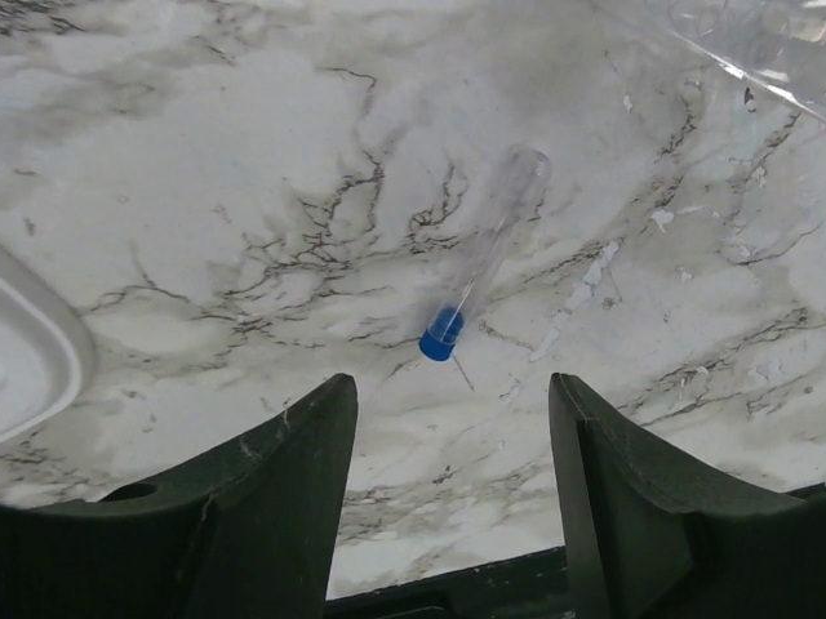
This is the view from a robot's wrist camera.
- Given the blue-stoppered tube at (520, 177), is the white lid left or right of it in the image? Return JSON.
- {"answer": "left"}
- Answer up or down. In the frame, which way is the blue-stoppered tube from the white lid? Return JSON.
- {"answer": "up"}
